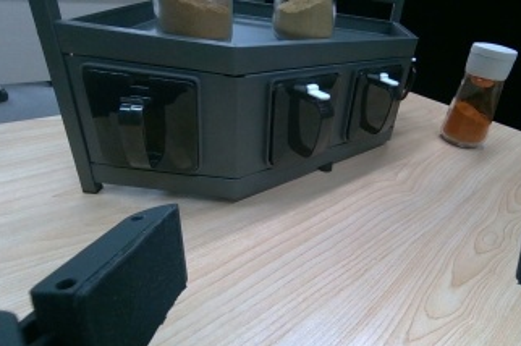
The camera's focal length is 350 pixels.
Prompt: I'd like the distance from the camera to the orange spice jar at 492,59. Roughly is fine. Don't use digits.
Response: Fifty-one centimetres

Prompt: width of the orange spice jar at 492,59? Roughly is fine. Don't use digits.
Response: Six centimetres

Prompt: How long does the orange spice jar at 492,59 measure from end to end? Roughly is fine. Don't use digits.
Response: Sixteen centimetres

